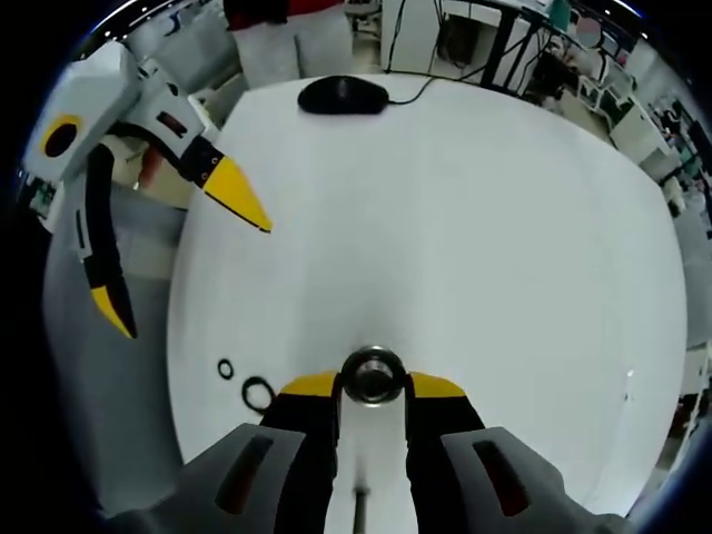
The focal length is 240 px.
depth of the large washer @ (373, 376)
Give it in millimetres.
121 mm
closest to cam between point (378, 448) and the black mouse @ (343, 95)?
point (378, 448)
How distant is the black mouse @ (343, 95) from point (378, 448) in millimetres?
360 mm
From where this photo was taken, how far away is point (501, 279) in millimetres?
184 mm
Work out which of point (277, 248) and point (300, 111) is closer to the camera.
point (277, 248)
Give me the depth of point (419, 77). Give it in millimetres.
258 mm
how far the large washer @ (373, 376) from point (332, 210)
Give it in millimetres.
144 mm
